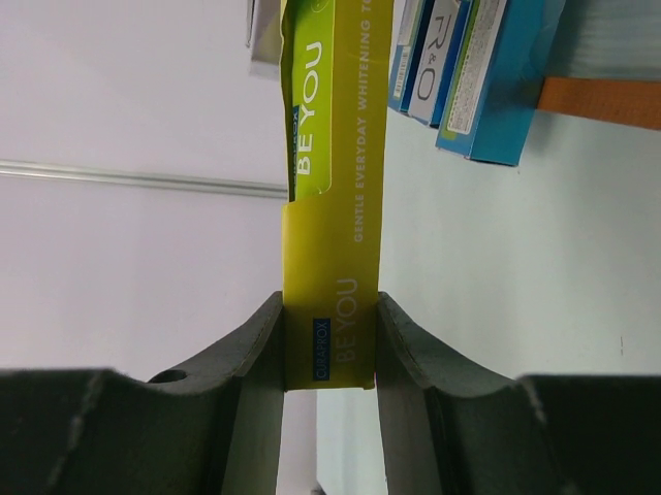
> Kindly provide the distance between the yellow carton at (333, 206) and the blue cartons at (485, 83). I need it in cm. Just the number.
17.3
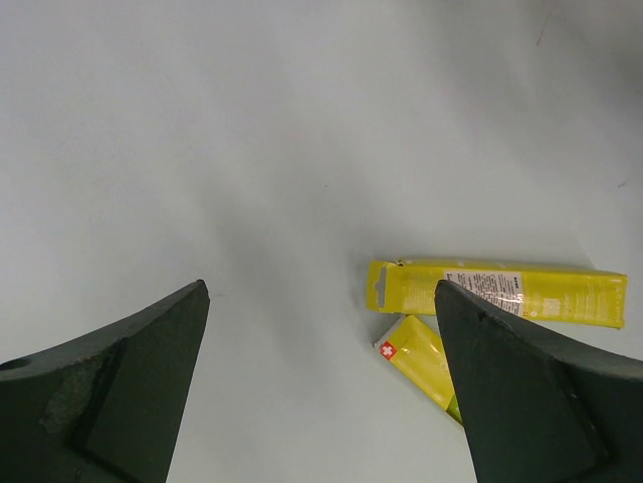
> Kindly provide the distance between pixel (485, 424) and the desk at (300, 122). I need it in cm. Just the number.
26.8
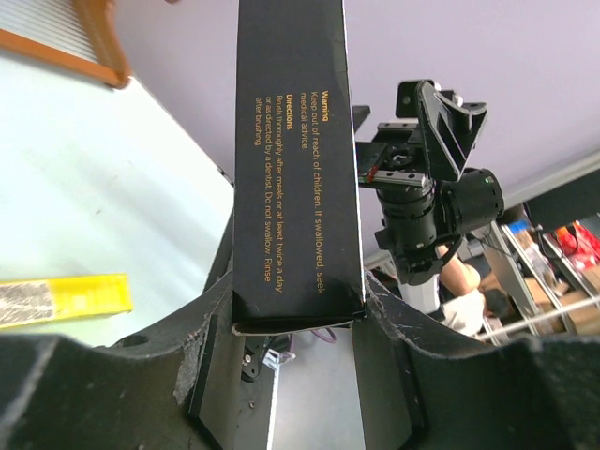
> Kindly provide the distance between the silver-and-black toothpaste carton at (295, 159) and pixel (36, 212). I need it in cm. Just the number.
33.3
